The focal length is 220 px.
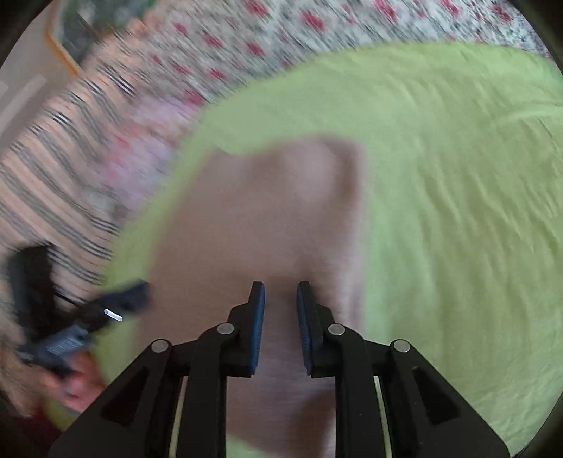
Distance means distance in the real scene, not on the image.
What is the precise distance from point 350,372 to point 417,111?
0.296m

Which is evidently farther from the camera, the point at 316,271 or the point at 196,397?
the point at 316,271

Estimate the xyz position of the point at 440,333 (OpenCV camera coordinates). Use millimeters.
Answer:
(106, 65, 103)

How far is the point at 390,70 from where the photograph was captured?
0.236 metres

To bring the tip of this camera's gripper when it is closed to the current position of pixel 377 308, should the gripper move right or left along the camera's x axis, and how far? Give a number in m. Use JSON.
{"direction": "right", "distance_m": 0.068}

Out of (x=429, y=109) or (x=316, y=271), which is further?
(x=429, y=109)

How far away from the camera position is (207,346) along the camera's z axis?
0.206 ft

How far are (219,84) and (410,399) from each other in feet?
2.079

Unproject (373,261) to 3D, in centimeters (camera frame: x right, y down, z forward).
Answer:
(7.2, 2.1, 15.4)

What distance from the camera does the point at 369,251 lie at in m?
0.159

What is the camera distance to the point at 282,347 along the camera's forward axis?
0.103m

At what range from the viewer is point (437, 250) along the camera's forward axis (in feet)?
0.444

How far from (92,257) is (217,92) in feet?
1.819

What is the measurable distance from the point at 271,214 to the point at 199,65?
52.8cm

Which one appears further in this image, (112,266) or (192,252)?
(112,266)

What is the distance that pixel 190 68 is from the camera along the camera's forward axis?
41.8 centimetres

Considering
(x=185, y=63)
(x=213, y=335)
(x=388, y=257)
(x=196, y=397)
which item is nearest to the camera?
(x=196, y=397)

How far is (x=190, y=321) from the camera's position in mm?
131

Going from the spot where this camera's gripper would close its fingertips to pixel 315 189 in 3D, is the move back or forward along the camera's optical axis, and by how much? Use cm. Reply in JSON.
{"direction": "forward", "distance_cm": 2.3}

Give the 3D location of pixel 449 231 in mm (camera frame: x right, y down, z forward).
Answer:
(137, -2, 136)

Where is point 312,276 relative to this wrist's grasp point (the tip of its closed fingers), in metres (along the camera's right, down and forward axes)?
(0.017, -0.014, -0.015)

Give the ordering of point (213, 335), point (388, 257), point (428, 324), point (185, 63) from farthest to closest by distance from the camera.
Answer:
1. point (185, 63)
2. point (388, 257)
3. point (428, 324)
4. point (213, 335)

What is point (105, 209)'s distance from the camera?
47.9cm

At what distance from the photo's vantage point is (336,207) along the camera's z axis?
136 mm

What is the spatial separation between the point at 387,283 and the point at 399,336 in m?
0.041

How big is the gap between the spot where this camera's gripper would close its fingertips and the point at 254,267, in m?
0.023

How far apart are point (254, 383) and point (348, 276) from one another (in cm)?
7.8
